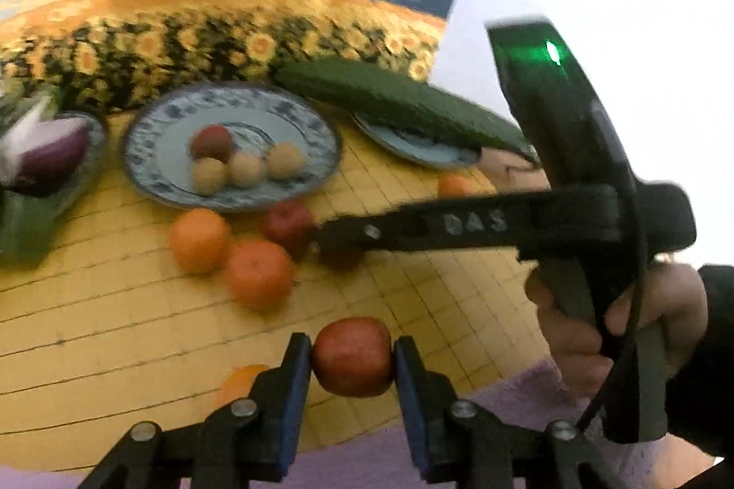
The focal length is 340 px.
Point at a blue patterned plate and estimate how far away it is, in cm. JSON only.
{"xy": [260, 117], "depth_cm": 27.1}
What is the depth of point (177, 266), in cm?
17.6
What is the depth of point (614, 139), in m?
0.088
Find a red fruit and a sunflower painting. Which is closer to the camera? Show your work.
Red fruit: pixel (352, 359), depth ≈ 11.8 cm
Sunflower painting: pixel (108, 18), depth ≈ 17.8 cm
Depths: 11.8 < 17.8
Answer: red fruit
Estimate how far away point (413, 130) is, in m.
0.321
